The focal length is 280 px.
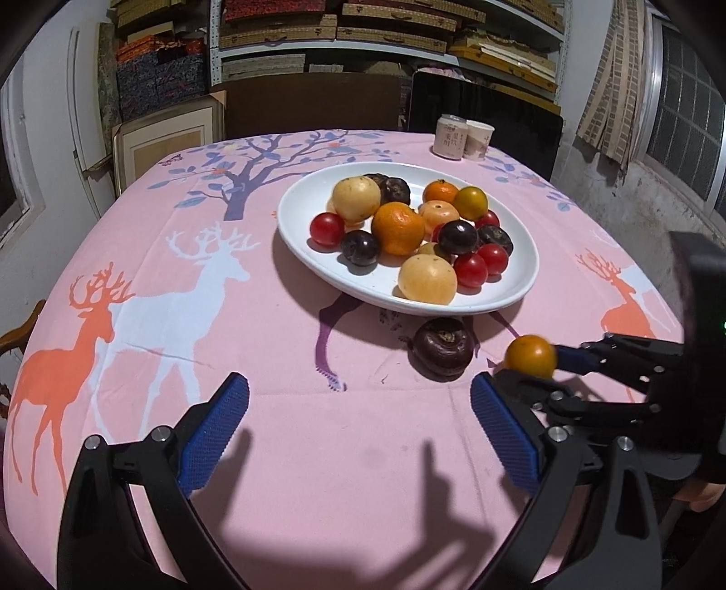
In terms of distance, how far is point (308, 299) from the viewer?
215 mm

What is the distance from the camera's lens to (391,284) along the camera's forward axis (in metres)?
0.220

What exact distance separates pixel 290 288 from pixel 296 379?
0.268 ft

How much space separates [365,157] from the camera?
0.451 metres

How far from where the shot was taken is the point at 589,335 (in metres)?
0.207

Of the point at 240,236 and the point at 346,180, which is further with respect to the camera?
the point at 240,236

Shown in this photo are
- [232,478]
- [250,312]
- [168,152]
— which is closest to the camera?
[232,478]

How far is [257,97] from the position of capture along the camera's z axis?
38.20 inches

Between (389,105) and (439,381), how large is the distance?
136.1cm

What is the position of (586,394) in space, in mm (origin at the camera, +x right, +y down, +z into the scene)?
(188, 79, 163)

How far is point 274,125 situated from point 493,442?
138.4cm

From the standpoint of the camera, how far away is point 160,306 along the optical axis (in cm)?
18.8

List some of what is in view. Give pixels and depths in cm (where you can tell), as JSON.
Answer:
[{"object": "paper cup", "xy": [476, 140], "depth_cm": 48.3}, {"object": "drink can", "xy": [451, 136], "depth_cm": 46.6}, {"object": "white plate", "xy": [299, 236]}, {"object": "dark brown fruit", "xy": [443, 348], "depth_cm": 17.0}]

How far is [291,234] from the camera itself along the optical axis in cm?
22.0

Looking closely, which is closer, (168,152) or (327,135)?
(327,135)

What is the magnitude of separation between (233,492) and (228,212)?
0.289m

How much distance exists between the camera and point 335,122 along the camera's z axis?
1127 mm

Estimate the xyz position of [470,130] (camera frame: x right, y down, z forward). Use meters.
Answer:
(0.233, -0.353, 0.473)
